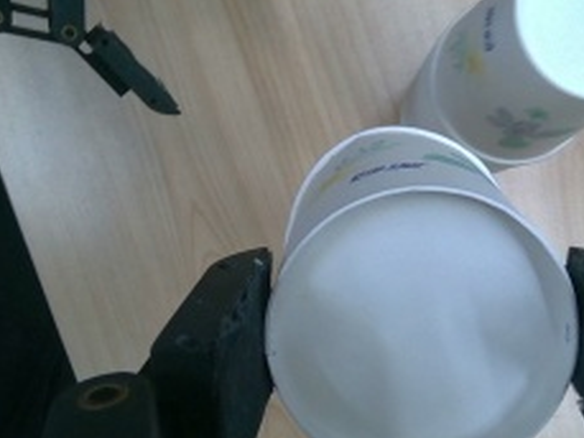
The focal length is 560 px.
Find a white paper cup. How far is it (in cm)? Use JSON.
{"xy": [419, 327], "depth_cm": 8.9}
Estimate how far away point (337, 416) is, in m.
0.093
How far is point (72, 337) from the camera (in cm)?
33.0
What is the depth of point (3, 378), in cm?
37.2
